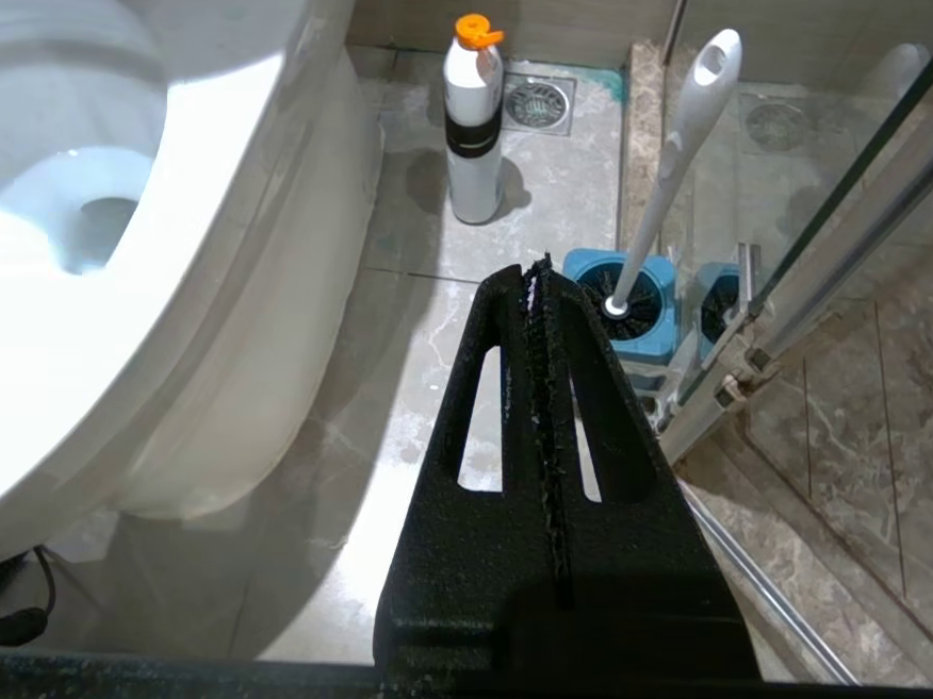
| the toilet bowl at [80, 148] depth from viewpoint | 56 cm |
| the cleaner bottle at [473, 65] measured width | 6 cm |
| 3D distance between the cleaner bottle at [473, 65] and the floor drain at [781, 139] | 32 cm |
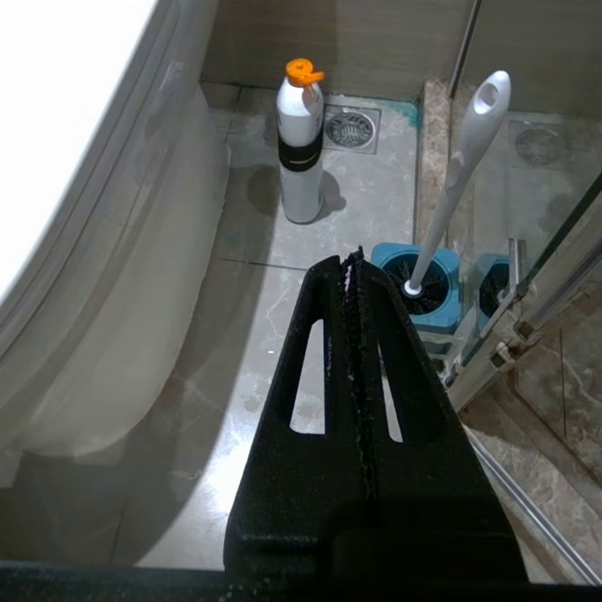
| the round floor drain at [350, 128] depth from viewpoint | 89 cm |
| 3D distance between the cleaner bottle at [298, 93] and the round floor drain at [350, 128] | 30 cm |
